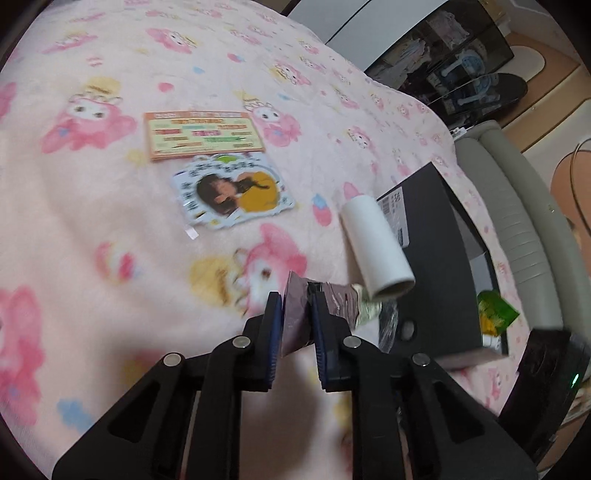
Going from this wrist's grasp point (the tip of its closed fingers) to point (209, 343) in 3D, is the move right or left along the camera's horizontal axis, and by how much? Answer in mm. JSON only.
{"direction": "left", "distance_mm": 47}

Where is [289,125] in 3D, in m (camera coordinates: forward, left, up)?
(0.251, 0.006, 0.140)

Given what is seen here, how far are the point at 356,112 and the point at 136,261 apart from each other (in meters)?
0.505

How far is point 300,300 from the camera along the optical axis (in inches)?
4.73

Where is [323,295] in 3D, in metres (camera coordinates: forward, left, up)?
(0.116, -0.015, -0.029)

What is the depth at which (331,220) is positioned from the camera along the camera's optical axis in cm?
22.0

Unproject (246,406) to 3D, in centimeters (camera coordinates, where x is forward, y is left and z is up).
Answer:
(10.3, 2.7, -9.6)

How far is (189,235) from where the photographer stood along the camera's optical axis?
0.131m

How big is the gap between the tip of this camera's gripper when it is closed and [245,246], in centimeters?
5.0

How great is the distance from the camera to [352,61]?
4.429 feet

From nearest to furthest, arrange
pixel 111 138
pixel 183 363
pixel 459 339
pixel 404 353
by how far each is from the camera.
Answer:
1. pixel 183 363
2. pixel 111 138
3. pixel 459 339
4. pixel 404 353

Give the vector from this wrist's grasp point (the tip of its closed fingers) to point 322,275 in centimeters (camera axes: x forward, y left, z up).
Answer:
(5.3, -2.3, 0.6)

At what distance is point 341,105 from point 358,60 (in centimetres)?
153.0

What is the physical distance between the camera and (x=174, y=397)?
0.048 metres

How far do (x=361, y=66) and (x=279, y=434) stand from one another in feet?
6.764

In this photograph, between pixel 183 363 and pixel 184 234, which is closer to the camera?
pixel 183 363

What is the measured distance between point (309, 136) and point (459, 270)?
0.750 ft

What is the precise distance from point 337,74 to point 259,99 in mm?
524

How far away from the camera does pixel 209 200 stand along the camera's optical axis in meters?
0.149

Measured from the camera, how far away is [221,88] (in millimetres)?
211

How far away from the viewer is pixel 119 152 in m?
0.114

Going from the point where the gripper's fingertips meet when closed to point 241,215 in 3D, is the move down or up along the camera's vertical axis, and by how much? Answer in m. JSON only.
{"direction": "up", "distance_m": 0.053}

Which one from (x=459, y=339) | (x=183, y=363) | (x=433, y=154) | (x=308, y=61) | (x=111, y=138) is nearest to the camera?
(x=183, y=363)

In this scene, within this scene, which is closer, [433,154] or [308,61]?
[308,61]

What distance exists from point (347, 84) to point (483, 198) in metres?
0.865

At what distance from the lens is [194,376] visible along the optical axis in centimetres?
6.1
